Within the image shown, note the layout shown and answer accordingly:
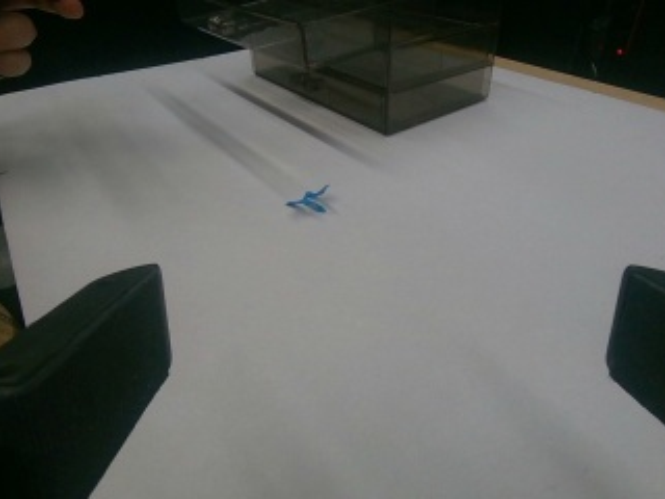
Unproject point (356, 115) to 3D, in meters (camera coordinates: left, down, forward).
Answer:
(-0.021, -0.118, 0.396)

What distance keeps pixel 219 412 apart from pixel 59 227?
18.0cm

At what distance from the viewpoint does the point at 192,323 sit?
213mm

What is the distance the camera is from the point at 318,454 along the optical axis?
0.524ft

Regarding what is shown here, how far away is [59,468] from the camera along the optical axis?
6.3 cm

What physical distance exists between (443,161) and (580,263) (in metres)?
0.133

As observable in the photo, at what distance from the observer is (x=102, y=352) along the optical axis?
0.235 ft

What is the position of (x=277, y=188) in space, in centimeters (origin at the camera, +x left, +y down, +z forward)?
(3.8, -4.2, 31.2)

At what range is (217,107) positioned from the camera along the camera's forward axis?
0.436m

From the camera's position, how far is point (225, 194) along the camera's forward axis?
307 mm

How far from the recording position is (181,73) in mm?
525

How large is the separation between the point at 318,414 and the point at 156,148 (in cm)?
27.8

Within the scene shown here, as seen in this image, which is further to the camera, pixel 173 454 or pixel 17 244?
pixel 17 244

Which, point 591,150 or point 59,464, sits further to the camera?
point 591,150

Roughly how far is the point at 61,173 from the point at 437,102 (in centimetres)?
30.8

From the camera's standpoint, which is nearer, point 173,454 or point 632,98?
point 173,454

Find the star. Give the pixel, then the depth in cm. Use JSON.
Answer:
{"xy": [310, 198], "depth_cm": 29.9}

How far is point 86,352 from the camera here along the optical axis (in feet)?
0.223
